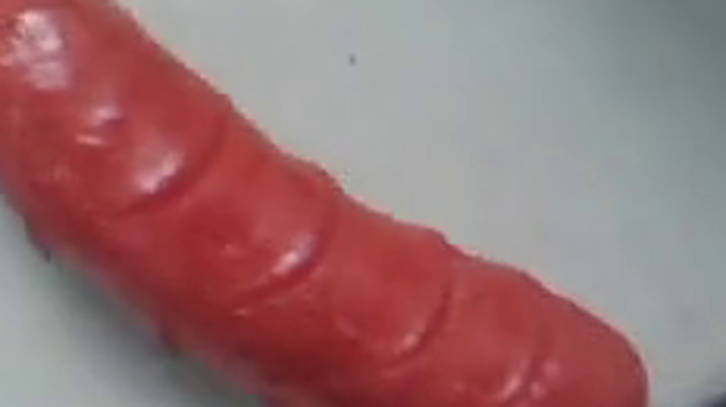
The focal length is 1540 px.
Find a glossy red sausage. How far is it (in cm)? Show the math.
Location: (430, 355)
Edges: (207, 356), (327, 173)
Apparent size = √((327 - 207)² + (356 - 173)²) = 219 px
Physical size ≈ 2.6 cm
Depth = focal length · physical size / apparent size = 1540 · 2.6 / 219 = 18.3 cm
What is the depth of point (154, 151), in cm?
17.9
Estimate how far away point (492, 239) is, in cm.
20.2
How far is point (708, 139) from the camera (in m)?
0.203
